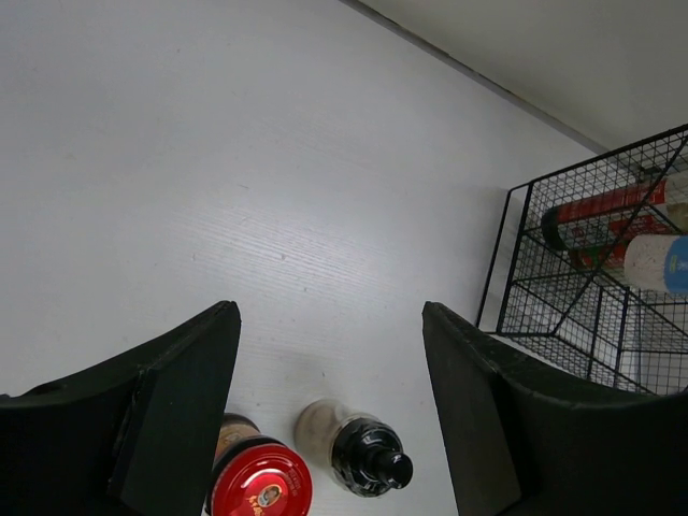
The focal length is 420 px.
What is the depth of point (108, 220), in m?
0.362
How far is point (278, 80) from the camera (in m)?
0.457
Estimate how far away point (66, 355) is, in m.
0.335
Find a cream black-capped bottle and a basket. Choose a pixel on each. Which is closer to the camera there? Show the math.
Cream black-capped bottle: pixel (345, 441), depth: about 33.4 cm
Basket: pixel (617, 335), depth: about 66.0 cm
Compare the depths: 33.4 < 66.0
Answer: cream black-capped bottle
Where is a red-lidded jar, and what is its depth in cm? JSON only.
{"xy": [261, 477], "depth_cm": 26.2}
